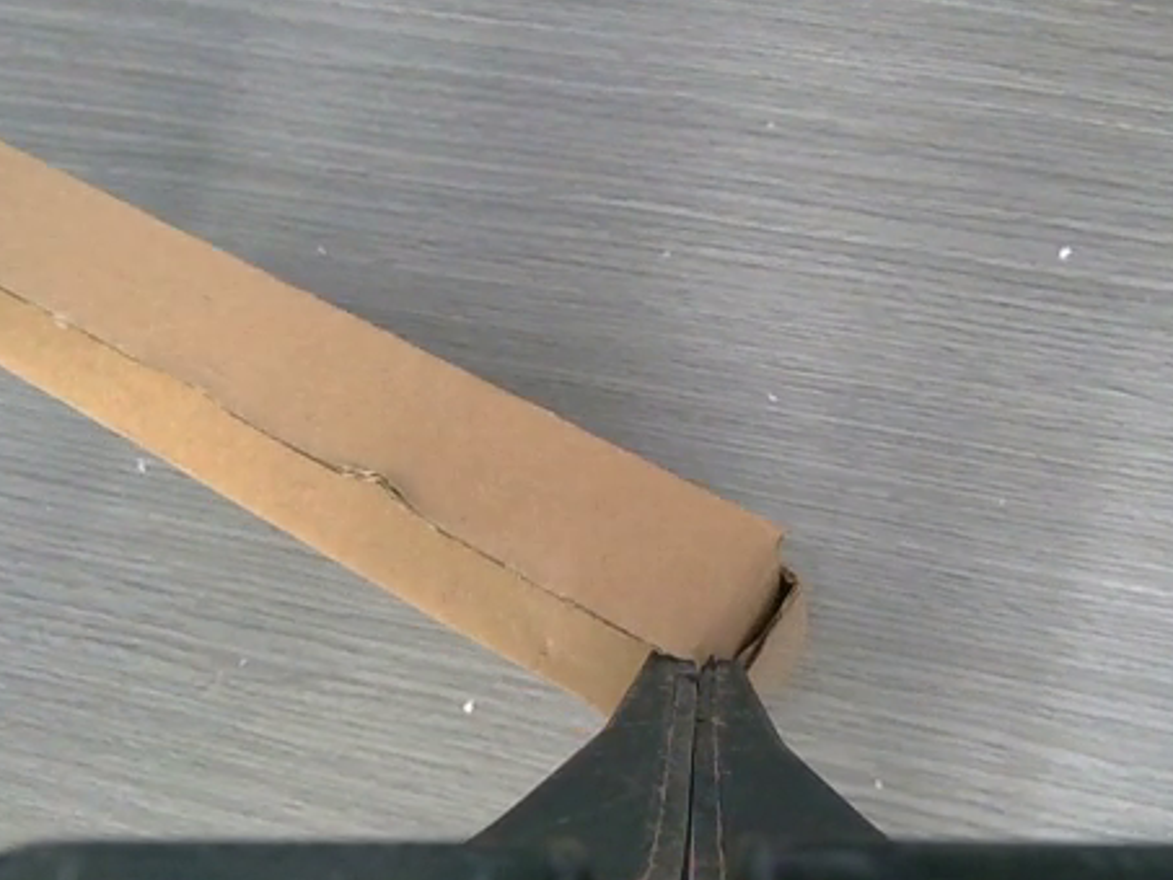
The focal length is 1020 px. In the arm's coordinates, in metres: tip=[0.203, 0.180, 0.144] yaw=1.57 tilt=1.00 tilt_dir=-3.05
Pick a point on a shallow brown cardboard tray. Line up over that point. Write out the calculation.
Shallow brown cardboard tray: at (568, 555)
Going straight down, the gripper lands at: (765, 681)
Gap right in the picture ~ -0.016 m
Gap up in the picture ~ 0.017 m
Picture right, in the arm's axes = (cos(yaw), sin(yaw)) = (cos(1.57), sin(1.57)) = (0.001, 1.000)
Picture up, in the arm's axes = (-sin(yaw), cos(yaw)) = (-1.000, 0.001)
Move = gap right * picture right + gap up * picture up = -0.016 * (0.001, 1.000) + 0.017 * (-1.000, 0.001) = (-0.017, -0.016) m
Target = tip + move = (0.203, 0.180) + (-0.017, -0.016) = (0.186, 0.164) m
Length of the move = sqrt((-0.017)**2 + (-0.016)**2) = 0.023 m
Lined up already (within 0.02 m)? 0.023 >= 0.02, so no
